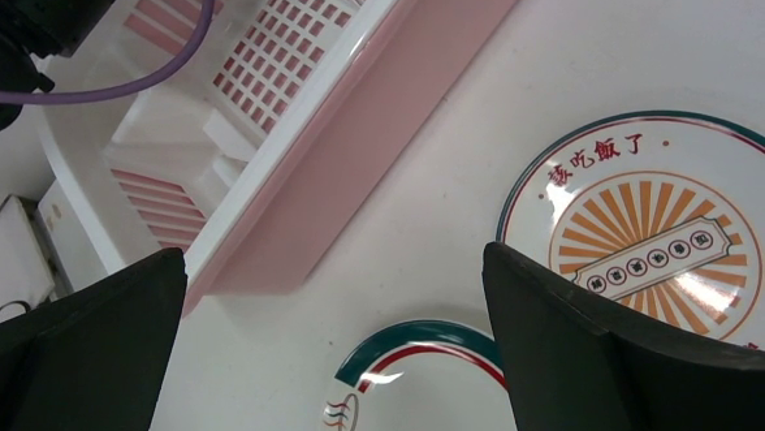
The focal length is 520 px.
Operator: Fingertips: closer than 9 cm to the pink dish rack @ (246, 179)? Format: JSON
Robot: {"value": false}
